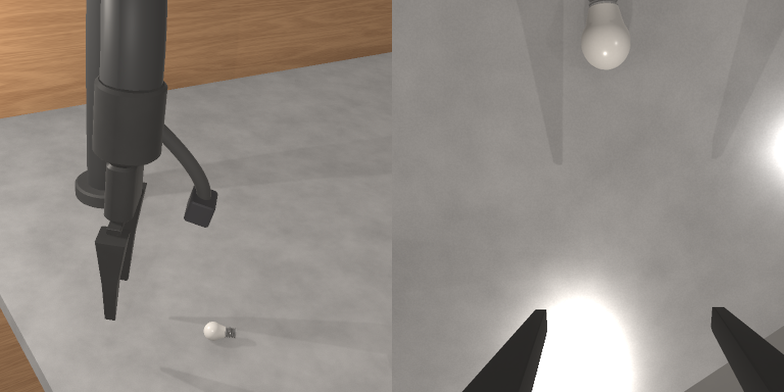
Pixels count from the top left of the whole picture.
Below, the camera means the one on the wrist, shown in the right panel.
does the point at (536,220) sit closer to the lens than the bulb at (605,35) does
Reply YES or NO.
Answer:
NO
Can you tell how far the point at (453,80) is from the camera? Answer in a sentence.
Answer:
It's roughly 14.5 centimeters from the lens.
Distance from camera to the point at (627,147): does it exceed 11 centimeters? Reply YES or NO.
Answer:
YES
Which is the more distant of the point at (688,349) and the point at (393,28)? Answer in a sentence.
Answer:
The point at (688,349) sits farther back.
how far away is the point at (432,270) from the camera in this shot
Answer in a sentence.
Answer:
The depth is 16.9 centimeters.
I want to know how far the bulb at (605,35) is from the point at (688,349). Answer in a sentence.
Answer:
It comes to 16.8 centimeters.
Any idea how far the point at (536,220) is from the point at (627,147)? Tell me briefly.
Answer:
About 5.8 centimeters apart.
